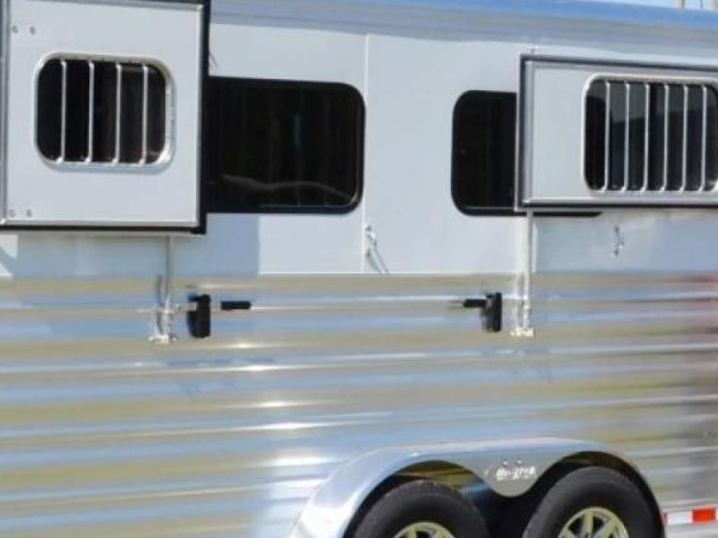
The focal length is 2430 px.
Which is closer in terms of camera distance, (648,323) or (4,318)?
(4,318)

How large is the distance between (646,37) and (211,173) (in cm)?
220

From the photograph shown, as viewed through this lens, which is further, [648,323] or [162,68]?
[648,323]

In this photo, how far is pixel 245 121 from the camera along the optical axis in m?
8.82

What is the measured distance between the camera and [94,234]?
839 centimetres

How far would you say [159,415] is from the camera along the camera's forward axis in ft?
28.3

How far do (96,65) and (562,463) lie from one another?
8.69 feet

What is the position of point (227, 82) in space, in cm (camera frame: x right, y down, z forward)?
(-47, -67, 873)

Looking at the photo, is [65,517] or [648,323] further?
[648,323]

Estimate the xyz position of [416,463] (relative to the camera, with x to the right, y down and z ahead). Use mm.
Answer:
(219, 736, 9187)

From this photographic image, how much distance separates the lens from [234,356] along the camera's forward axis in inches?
347

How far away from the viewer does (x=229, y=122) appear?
8774mm

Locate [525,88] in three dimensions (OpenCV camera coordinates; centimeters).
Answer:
(66, -71, 957)

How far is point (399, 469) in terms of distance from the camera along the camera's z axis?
910 centimetres

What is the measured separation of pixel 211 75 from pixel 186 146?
1.00 ft

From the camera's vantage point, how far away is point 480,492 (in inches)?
379

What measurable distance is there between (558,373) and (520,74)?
3.98ft

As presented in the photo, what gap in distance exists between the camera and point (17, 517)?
8274mm

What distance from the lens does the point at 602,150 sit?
989 centimetres

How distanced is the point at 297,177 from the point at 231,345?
2.25 feet

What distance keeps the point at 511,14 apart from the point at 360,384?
1610 mm
